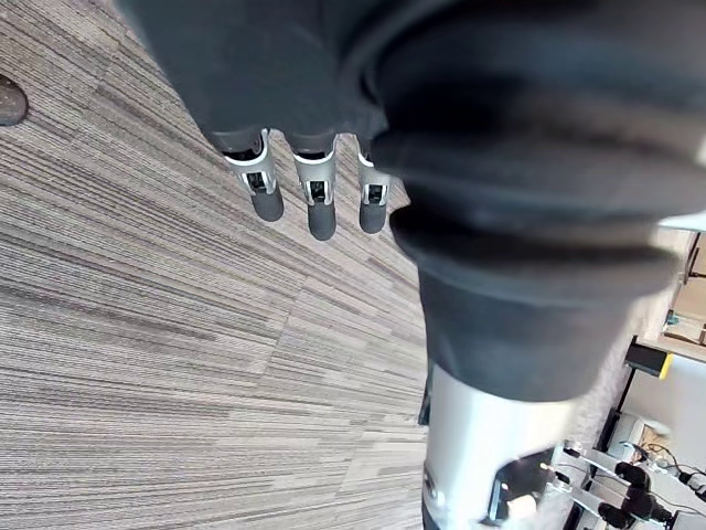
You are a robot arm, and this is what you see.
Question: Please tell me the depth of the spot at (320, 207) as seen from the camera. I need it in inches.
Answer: 7.1 inches.

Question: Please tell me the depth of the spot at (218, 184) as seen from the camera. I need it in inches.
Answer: 21.5 inches.

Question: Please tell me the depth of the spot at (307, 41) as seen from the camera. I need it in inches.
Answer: 2.5 inches.

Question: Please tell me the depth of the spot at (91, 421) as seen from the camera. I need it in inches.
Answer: 20.1 inches.

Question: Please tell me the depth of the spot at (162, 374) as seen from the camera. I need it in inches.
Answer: 22.3 inches.

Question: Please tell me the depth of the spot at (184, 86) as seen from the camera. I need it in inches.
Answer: 3.0 inches.

